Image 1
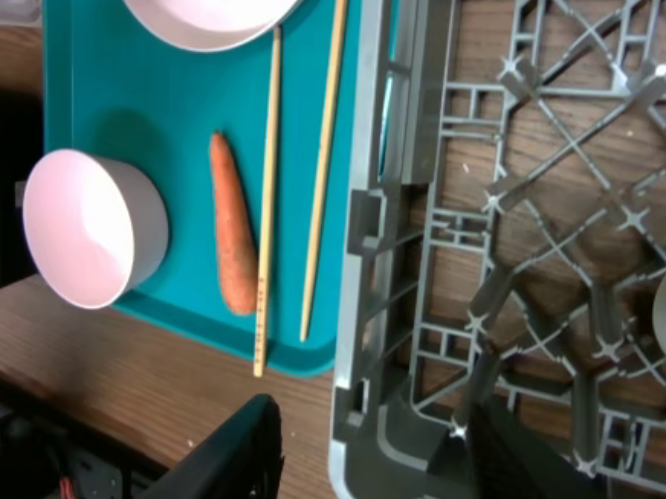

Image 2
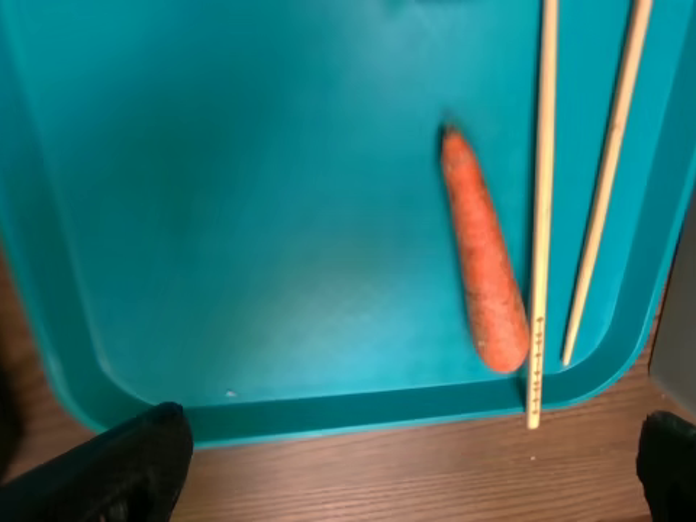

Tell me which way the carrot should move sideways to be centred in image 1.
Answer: Right
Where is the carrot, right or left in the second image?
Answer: Right
